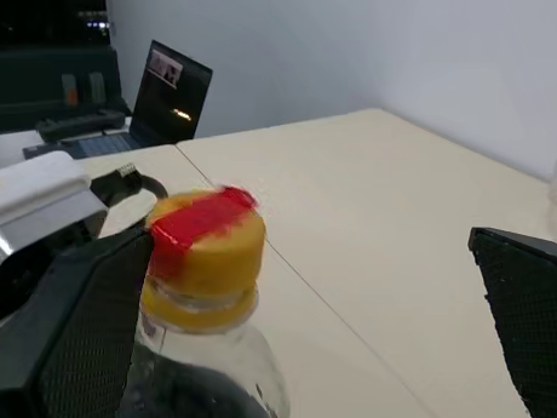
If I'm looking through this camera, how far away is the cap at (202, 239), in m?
0.104 m.
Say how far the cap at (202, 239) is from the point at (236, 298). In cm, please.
1.8 cm.
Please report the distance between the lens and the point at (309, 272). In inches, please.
17.5 in.
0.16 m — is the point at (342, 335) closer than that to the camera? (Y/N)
N.
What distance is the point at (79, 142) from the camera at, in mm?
1012 mm.
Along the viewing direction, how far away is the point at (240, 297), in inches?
4.5 in.
